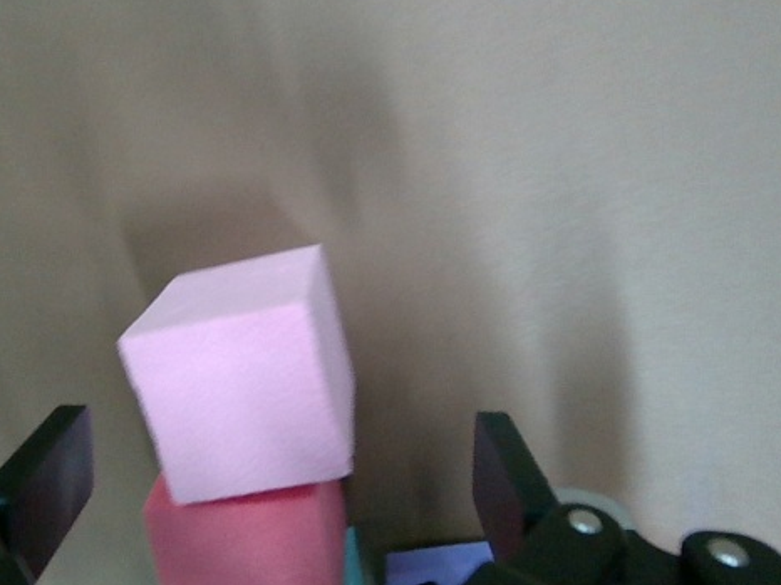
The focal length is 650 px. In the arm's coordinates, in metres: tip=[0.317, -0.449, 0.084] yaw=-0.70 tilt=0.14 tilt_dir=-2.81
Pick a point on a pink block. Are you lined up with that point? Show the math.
Pink block: pixel (240, 377)
Going straight down, the gripper lands at: (298, 384)
Gap right in the image ≈ -0.018 m
Gap up in the image ≈ 0.002 m
Image right, in the arm's axes = (cos(yaw), sin(yaw)) = (cos(-0.70), sin(-0.70)) = (0.765, -0.644)
Image up, in the arm's axes = (-sin(yaw), cos(yaw)) = (0.644, 0.765)
Move = gap right * image right + gap up * image up = -0.018 * (0.765, -0.644) + 0.002 * (0.644, 0.765) = (-0.012, 0.013) m
Goal = tip + move = (0.317, -0.449) + (-0.012, 0.013) = (0.305, -0.436) m
Length of the move = sqrt((-0.012)^2 + 0.013^2) = 0.018 m
Lined up (within 0.02 m)? 0.018 < 0.02, so yes
